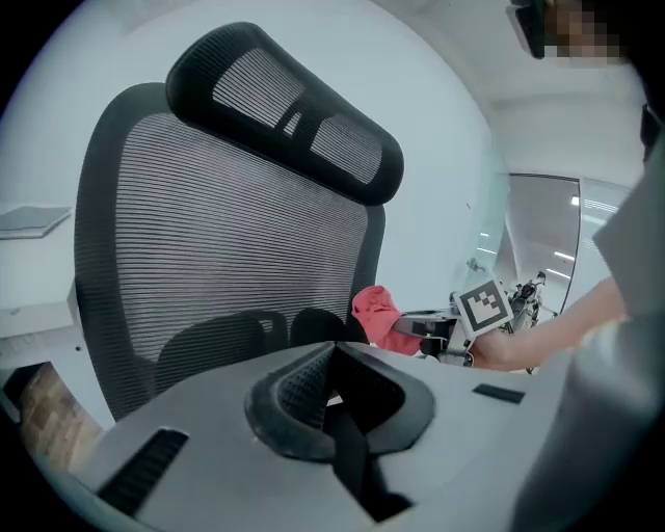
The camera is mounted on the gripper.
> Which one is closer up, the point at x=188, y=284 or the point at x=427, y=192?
the point at x=188, y=284
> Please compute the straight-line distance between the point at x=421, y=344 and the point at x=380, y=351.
0.210 m
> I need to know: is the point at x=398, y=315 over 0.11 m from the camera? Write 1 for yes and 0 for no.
1
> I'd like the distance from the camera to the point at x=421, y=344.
0.237 m
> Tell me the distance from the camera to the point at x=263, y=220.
0.191 m
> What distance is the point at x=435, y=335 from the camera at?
0.199 m
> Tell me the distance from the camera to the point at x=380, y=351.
0.090 m
